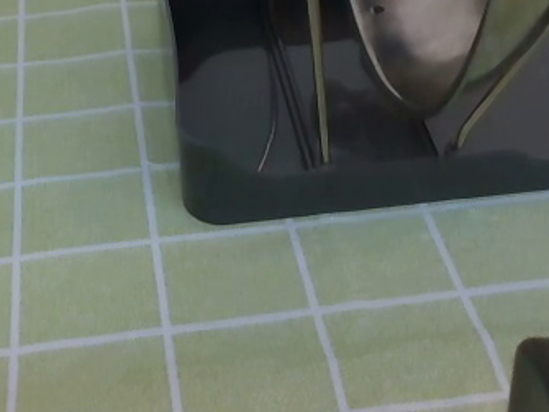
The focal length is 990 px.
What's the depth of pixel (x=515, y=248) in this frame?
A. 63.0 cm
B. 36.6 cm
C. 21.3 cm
B
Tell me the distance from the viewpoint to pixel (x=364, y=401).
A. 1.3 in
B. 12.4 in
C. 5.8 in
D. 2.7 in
B
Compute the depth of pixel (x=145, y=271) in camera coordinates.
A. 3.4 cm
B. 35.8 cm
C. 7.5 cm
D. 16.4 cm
B
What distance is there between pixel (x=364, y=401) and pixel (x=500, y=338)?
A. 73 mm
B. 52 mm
B
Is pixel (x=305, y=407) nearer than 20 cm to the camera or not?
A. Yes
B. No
B
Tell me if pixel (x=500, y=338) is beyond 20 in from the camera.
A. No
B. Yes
A
